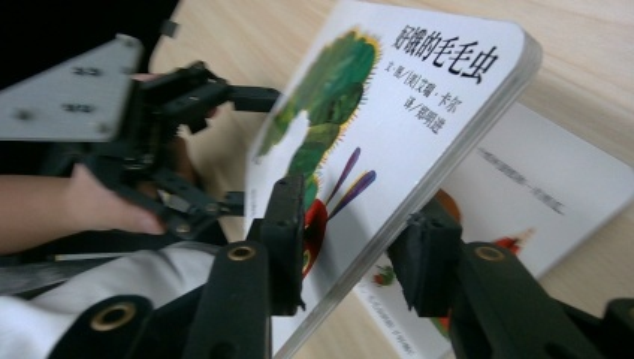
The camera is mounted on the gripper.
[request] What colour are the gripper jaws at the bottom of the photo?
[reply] Black
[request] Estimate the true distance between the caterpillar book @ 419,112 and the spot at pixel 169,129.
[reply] It comes to 18.9 centimeters.
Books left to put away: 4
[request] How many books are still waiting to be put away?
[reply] There are 4 books left to put away.
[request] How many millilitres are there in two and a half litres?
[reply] 2,500 millilitres
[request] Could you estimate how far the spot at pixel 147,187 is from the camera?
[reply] Roughly 21.1 centimeters.
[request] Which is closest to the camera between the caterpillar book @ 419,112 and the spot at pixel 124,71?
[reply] Going with the caterpillar book @ 419,112.
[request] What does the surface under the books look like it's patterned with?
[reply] It has a pale wood grain pattern.
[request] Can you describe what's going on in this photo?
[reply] A black gripper is around a Chinese children's book with a caterpillar on its front, tilted above a light wooden surface. Another white printed item with food pictures lies beneath it. On the left, a person's arm can be seen beside a second black mechanical device.
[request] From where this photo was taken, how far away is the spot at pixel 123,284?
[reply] It's roughly 29.2 centimeters from the lens.
